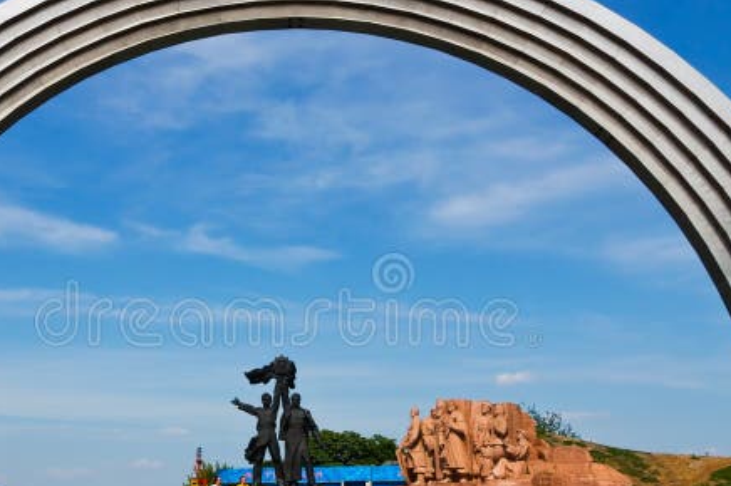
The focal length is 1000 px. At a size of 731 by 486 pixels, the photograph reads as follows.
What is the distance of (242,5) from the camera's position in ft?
109

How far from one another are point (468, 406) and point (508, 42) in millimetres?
12043

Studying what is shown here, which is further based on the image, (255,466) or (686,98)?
(686,98)

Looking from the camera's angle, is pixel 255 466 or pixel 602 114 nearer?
pixel 255 466

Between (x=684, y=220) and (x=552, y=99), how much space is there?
19.3 feet

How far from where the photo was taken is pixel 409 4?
33.6 metres

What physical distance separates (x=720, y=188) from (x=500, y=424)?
1091 centimetres

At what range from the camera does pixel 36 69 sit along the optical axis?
3232 cm

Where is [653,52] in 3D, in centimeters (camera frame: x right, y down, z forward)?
(922, -610, 3361)

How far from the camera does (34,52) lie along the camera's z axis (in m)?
32.3

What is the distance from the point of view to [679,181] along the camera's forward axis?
33930 mm

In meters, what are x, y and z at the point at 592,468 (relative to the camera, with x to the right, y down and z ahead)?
(6.68, 6.67, 29.89)

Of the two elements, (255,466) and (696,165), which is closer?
(255,466)

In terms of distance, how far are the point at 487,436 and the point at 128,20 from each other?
17.5 m

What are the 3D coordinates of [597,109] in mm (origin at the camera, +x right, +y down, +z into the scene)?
(7589, -4352, 34016)

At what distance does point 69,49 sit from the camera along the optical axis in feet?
107

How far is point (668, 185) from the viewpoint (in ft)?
111

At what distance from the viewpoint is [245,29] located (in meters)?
34.0

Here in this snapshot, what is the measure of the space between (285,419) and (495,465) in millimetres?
6438

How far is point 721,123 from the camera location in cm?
3353

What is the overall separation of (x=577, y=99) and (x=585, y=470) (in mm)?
12153
